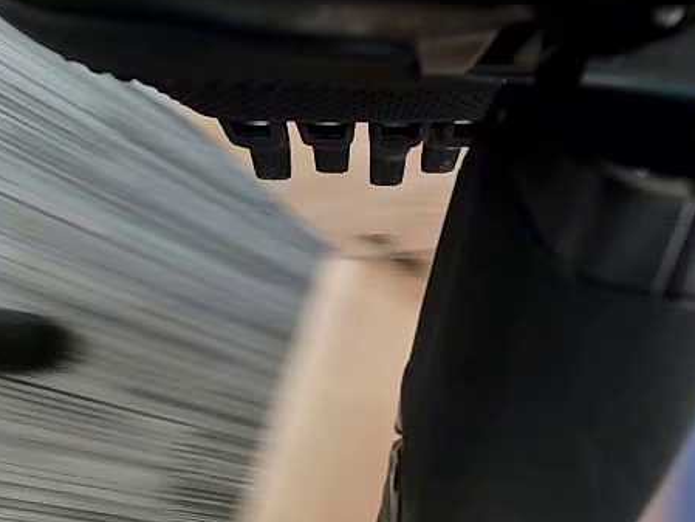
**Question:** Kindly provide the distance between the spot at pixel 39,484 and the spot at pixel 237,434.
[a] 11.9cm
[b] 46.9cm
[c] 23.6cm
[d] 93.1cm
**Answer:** c

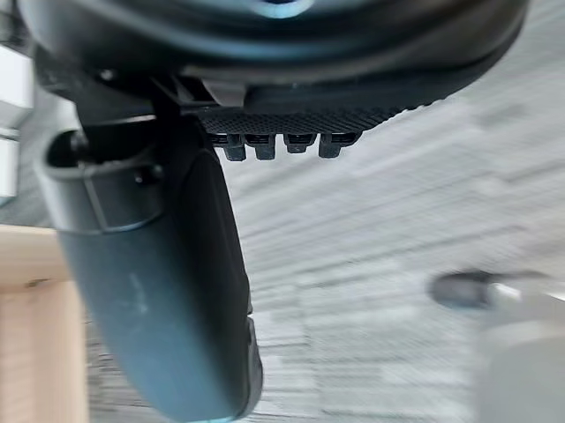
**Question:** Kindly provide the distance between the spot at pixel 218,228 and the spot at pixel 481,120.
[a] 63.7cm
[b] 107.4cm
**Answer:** a

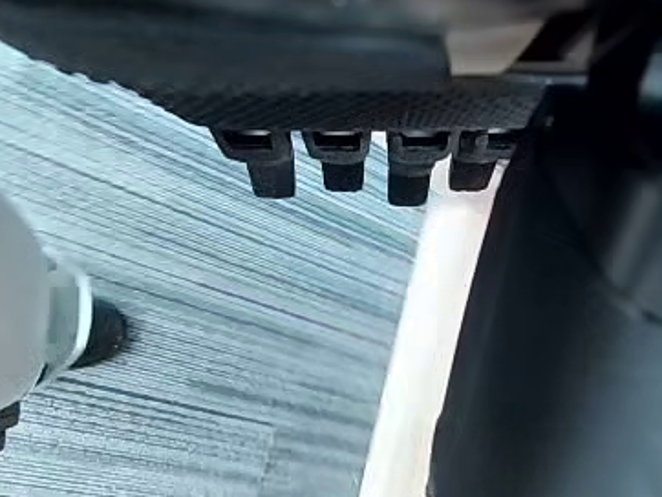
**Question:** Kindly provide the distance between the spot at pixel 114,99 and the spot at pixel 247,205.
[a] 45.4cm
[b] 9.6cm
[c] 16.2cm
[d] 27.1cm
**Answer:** c

